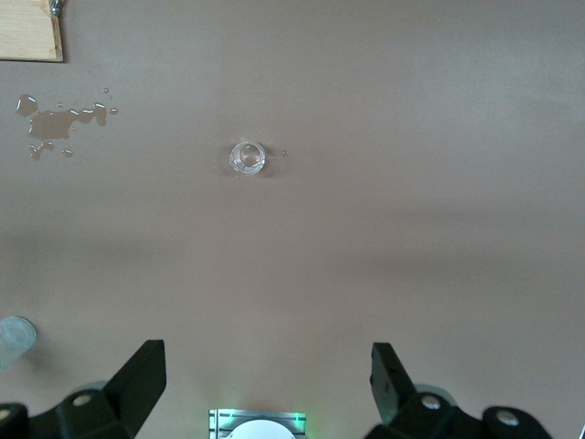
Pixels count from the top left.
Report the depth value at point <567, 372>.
Approx. 27.3 inches.

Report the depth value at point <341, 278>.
Approx. 24.9 inches.

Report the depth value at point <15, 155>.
Approx. 22.4 inches.

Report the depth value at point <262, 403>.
Approx. 27.9 inches.

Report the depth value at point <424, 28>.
Approx. 20.5 inches.

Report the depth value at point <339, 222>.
Approx. 23.8 inches.

